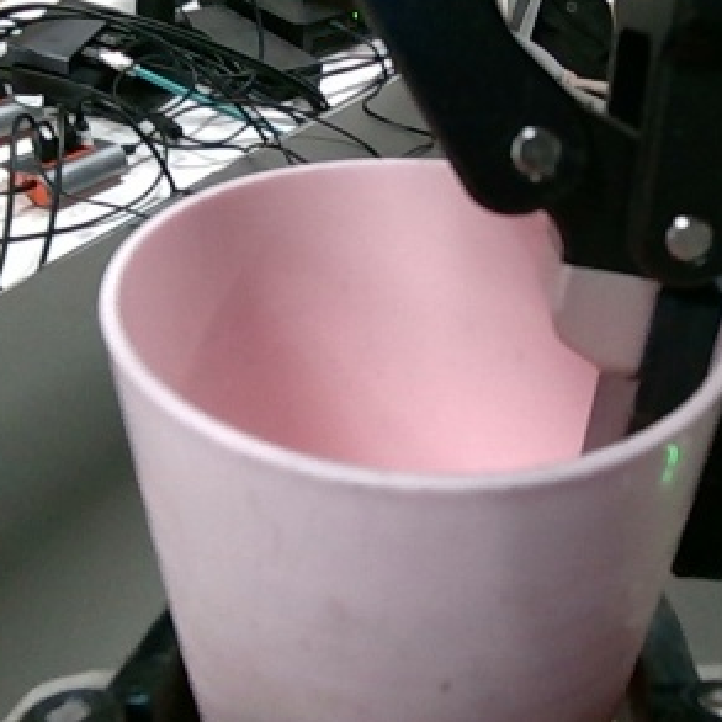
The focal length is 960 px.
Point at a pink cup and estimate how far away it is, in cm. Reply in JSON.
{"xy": [412, 585], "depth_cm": 8.4}
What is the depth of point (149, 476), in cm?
9.5
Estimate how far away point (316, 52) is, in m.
1.176
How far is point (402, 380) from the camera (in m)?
0.142
